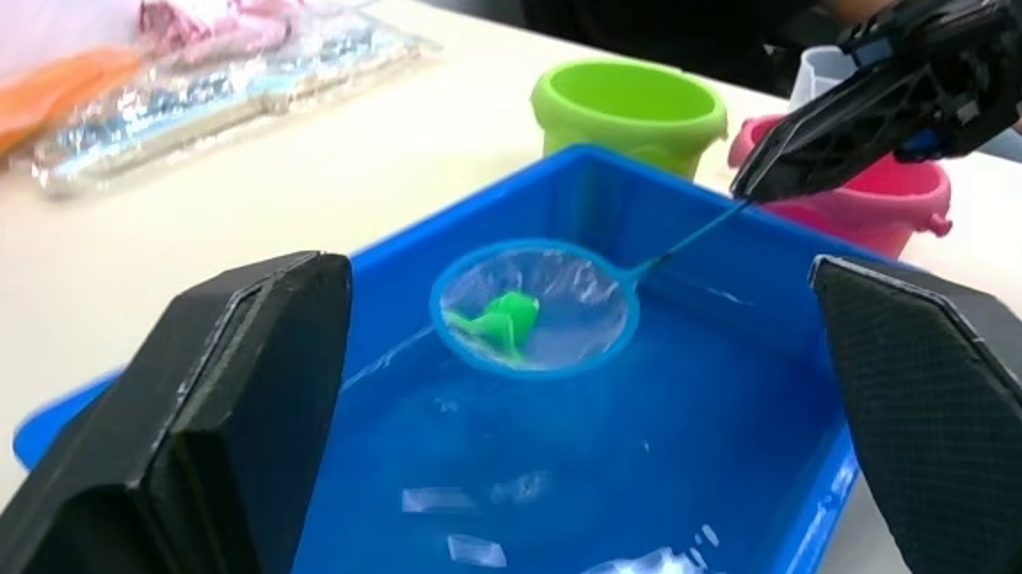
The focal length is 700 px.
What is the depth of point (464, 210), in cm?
29.1
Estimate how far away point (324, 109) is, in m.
0.59
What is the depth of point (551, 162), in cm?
33.9
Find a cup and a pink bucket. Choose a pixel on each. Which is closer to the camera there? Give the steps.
Cup: at (665, 103), depth ~ 45.0 cm
Pink bucket: at (894, 201), depth ~ 31.3 cm
Depths: 31.3 < 45.0
Closer to the camera: pink bucket
